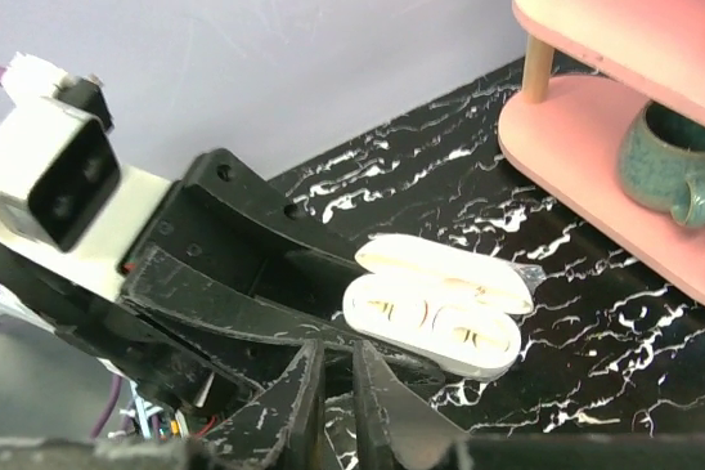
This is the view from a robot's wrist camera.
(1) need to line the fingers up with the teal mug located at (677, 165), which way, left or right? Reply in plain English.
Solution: Right, as far as I can tell.
